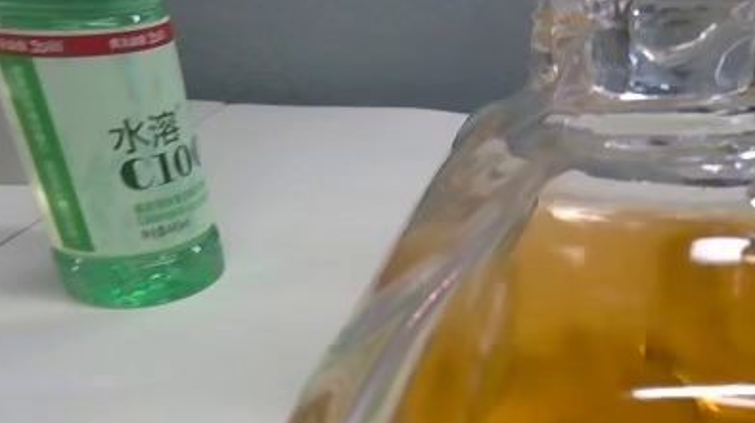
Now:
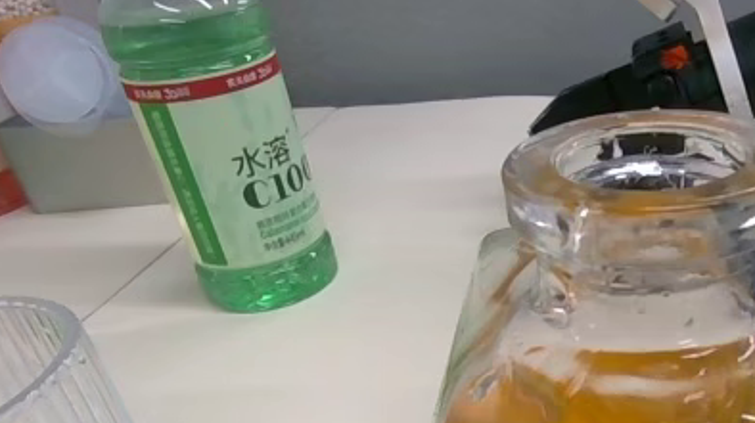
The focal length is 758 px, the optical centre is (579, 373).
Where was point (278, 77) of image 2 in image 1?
[171, 47]
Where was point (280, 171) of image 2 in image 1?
[167, 150]
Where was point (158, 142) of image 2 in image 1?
[17, 103]
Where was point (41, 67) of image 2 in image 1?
out of view
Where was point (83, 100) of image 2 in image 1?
out of view
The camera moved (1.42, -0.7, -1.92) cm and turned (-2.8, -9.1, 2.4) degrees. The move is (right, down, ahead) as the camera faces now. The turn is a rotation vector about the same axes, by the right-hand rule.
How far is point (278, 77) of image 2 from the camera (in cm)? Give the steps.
Match in image 1: (171, 47)
Lens distortion: small
Corrected for the turn = (171, 47) rotated by (2.8, 9.1, -2.4) degrees = (296, 41)
Shift in y = 41 - 77 = -36 px
Pixels from centre = 41 - 373 = -332 px
Depth = (focal length * move down - pixels from centre * move ahead) / shift = (758 * (-0.7) - (-332) * (-1.92)) / (-36) = (-530.6 - 637.44) / (-36) = -1168.04 / (-36) = 32.4 cm
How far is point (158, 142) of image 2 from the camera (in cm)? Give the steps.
Match in image 1: (17, 103)
Lens distortion: too large to triangulate
Depth by eye: about 30.8 cm
